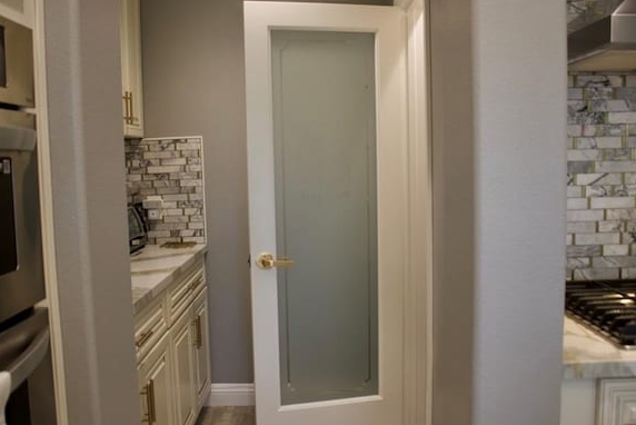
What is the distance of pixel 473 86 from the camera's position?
96 centimetres

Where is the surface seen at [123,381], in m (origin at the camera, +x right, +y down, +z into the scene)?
(-0.50, 0.43, 1.14)

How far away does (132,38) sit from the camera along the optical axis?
7.43 feet

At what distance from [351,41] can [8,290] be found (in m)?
1.64

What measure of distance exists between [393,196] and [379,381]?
0.88m

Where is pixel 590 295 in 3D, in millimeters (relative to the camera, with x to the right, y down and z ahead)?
(815, 247, 1327)

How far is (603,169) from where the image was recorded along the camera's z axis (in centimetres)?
153

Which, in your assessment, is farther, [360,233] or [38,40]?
[360,233]

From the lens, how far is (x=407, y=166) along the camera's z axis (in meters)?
2.02

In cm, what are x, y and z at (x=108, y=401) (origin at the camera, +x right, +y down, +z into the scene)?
(-51, 46, 108)

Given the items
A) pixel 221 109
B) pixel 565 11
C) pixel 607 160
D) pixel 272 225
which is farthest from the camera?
pixel 221 109

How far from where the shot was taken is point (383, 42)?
1971 millimetres

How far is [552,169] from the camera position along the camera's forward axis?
3.17 ft

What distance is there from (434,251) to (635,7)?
84 cm

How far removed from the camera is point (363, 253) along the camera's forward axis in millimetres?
2106

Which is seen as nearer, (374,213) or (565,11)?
(565,11)

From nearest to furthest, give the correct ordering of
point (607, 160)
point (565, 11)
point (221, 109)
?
point (565, 11)
point (607, 160)
point (221, 109)

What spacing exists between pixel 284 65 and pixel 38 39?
1150 millimetres

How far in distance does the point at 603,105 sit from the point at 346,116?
0.99 meters

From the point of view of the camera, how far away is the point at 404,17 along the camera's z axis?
6.45ft

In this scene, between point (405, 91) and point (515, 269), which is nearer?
point (515, 269)

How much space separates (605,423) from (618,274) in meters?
0.69

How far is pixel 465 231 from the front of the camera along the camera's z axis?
3.37ft
